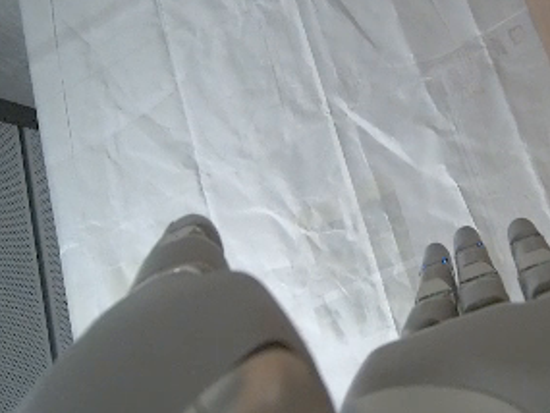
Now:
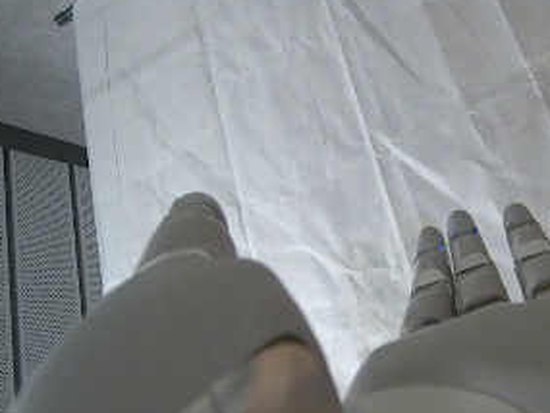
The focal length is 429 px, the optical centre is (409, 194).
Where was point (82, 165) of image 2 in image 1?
[32, 127]
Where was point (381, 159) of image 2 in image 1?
[338, 123]
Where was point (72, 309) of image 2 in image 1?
[30, 272]
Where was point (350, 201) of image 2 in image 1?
[307, 164]
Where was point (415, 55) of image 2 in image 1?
[372, 19]
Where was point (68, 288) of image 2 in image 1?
[24, 251]
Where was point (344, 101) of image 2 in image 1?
[301, 64]
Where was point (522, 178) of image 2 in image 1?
[471, 142]
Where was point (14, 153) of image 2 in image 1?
out of view
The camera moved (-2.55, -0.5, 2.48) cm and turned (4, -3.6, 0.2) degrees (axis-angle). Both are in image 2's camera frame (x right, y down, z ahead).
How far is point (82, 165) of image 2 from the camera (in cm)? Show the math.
In image 1: (32, 127)
Lens distortion: small
Corrected for the turn = (32, 127) rotated by (-4, 3.6, -0.2) degrees = (80, 161)
Parallax in y = 161 - 165 = -4 px, too small to triangulate
Depth ≈ 148.9 cm
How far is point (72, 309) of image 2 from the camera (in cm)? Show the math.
In image 1: (30, 272)
Lens distortion: small, but non-square pixels can throw off triangulation
Depth ≈ 130.4 cm
